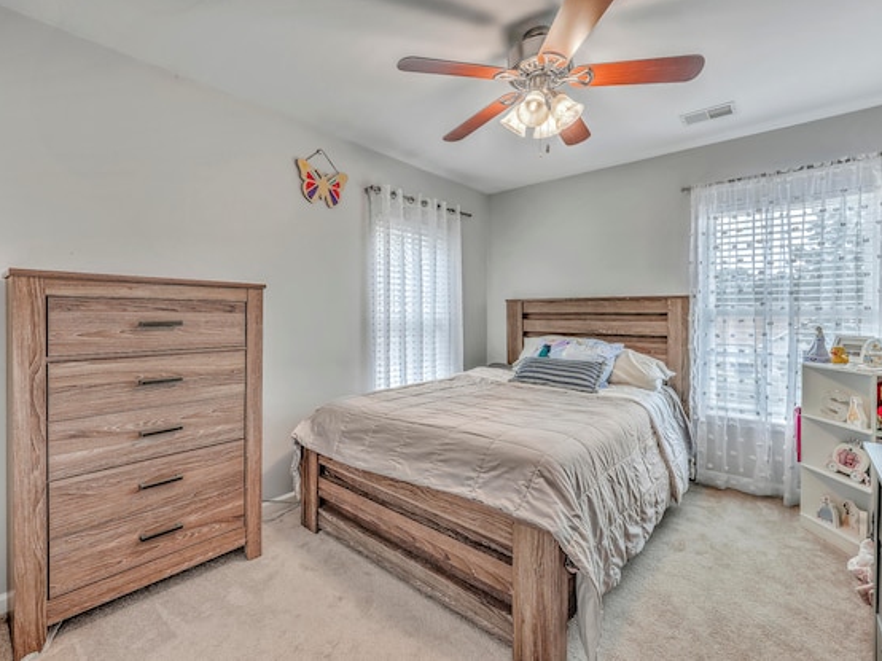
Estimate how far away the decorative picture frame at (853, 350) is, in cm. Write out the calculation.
Endpoints: (833, 338), (875, 338)
Actual size ≈ 23.3 cm
Apparent size = 875 − 833 = 42 px
Focal length ≈ 410 px
Distance from the camera = focal length × actual size / apparent size = 410 × 23.3 / 42 = 227.5 cm
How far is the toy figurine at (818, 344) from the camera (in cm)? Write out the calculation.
Endpoints: (818, 325), (818, 362)
Actual size ≈ 21.4 cm
Apparent size = 362 − 325 = 37 px
Distance from the camera = focal length × actual size / apparent size = 410 × 21.4 / 37 = 237.1 cm
